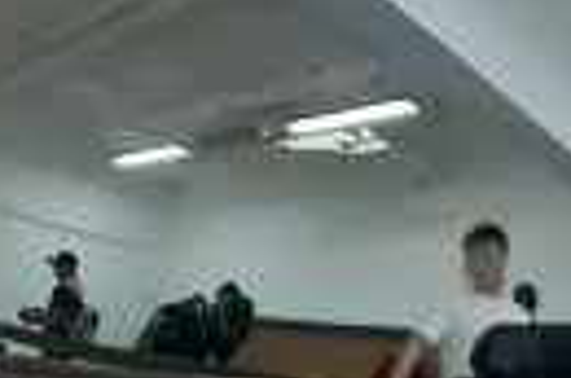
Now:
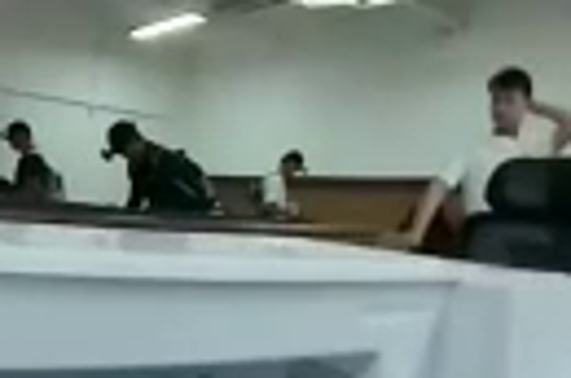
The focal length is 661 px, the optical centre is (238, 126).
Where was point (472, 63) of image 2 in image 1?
[449, 216]
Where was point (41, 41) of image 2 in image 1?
[24, 160]
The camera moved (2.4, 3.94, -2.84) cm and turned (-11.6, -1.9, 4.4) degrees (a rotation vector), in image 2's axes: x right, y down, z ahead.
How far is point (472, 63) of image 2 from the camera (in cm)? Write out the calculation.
Match in image 1: (449, 216)
Lens distortion: too large to triangulate
Estimated depth ≈ 546.8 cm
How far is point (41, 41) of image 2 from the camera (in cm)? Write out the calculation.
Match in image 1: (24, 160)
Lens distortion: small
With the camera's turn undone = (24, 160) rotated by (11.6, 1.9, -4.4) degrees = (45, 41)
Disparity in x = 45 − 41 = 4 px, too small to triangulate
Estimated depth ≈ 658.6 cm
